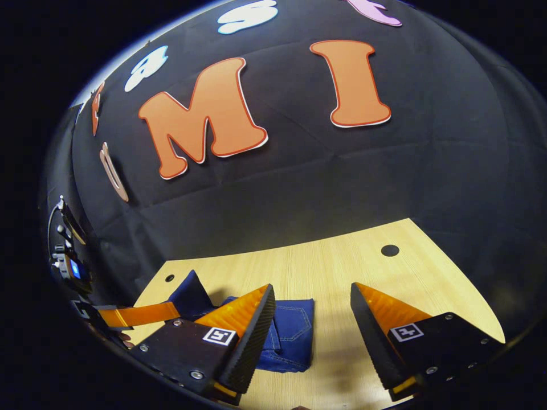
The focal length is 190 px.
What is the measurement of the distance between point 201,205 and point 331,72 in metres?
0.57

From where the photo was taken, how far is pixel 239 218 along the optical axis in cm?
59.5

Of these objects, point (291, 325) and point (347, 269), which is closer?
point (291, 325)

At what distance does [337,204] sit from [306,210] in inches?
3.80

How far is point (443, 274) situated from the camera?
269 mm

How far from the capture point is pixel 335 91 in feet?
1.09

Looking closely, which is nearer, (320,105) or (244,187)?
(320,105)

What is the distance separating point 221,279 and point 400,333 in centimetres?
63.7

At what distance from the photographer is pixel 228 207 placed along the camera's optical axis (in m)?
0.57

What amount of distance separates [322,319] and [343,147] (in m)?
0.48

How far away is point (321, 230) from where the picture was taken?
0.59m

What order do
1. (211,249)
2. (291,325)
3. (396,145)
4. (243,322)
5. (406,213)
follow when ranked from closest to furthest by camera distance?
(243,322), (291,325), (396,145), (406,213), (211,249)

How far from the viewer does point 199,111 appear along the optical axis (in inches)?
15.40

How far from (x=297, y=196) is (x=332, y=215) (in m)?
0.14

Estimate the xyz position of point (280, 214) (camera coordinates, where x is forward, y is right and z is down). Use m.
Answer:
(0.566, 0.020, 0.033)

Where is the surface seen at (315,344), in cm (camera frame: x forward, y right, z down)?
(26.5, 6.8, 32.8)

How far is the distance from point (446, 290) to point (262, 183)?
0.58 m

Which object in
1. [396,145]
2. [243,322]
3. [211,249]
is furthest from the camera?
[211,249]

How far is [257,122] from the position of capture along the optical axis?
1.326 ft

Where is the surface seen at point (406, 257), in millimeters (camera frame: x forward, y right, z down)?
(386, 360, 165)

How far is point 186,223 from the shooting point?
2.088 ft

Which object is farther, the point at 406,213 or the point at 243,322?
the point at 406,213

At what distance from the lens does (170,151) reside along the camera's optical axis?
46.4 cm
